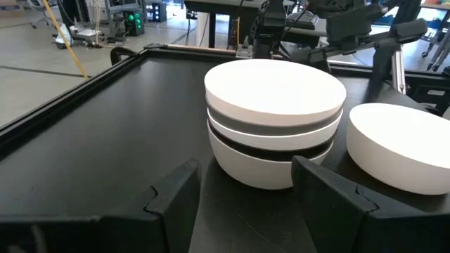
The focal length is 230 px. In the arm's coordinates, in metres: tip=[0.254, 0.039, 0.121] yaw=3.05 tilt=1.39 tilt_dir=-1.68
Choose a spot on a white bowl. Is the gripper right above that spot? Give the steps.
White bowl: at (397, 135)
Going straight down, the gripper lands: below the image
Offset right in the image ≈ 0.273 m
Offset up in the image ≈ 0.223 m
Image right, in the arm's axes = (cos(yaw), sin(yaw)) = (cos(3.05), sin(3.05)) = (-0.996, 0.091)
Image up, in the arm's axes = (-sin(yaw), cos(yaw)) = (-0.091, -0.996)
Move = offset right × image right + offset up × image up = 0.273 × (-0.996, 0.091) + 0.223 × (-0.091, -0.996) = (-0.292, -0.197) m
Goal = tip + move = (0.254, 0.039) + (-0.292, -0.197) = (-0.038, -0.158) m
Distance to move = √((-0.292)² + (-0.197)²) = 0.352 m
Lined up (within 0.02 m)? 0.352 ≥ 0.02, so no
